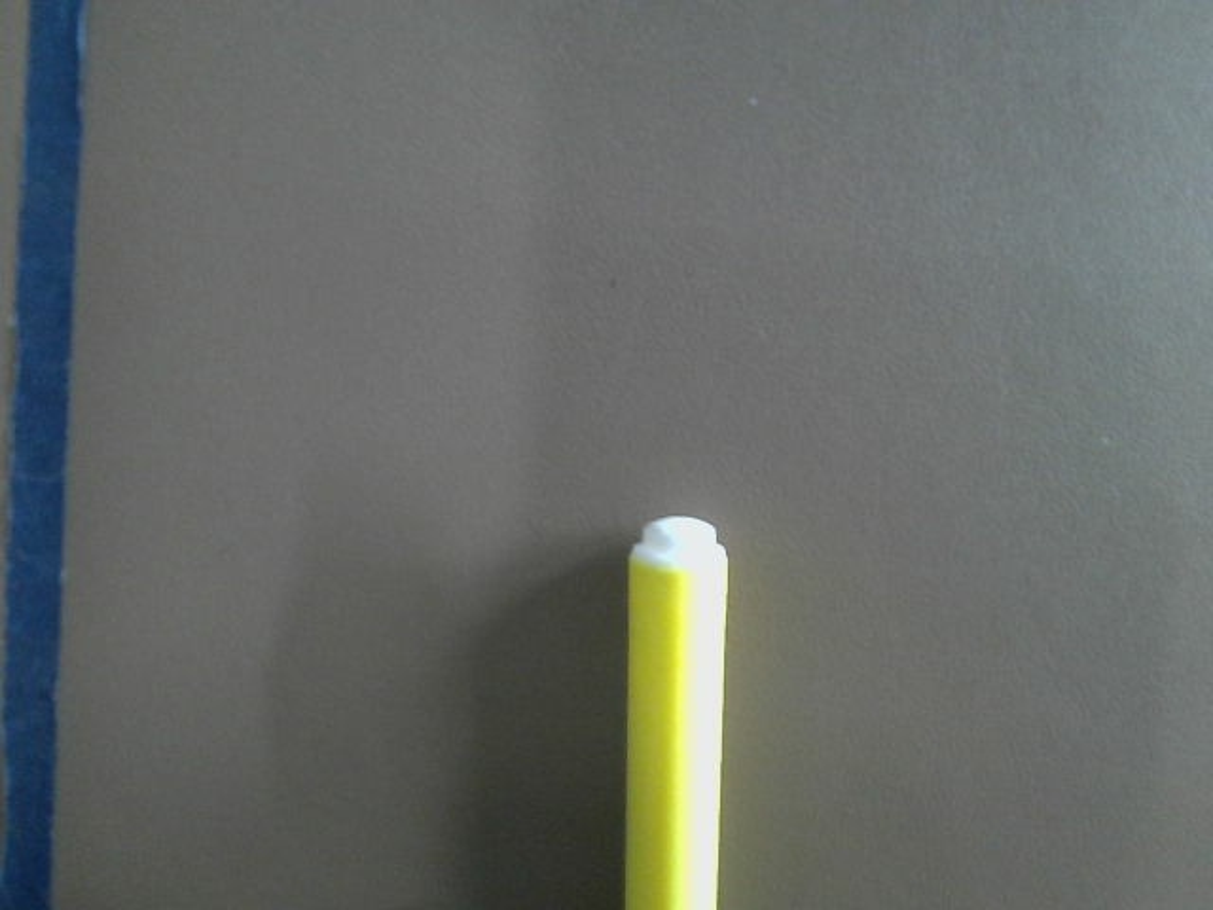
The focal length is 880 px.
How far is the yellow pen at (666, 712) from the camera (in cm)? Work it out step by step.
Real span ≈ 1.5 cm
Edge pixels: (627, 712), (720, 713)
Span in the image = √((720 - 627)² + (713 - 712)²) = 93 px
Distance = focal length × real span / span in the image = 880 × 1.5 / 93 = 14.2 cm
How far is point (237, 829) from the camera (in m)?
0.155
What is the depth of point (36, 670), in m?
0.153
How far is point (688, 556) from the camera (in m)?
0.140
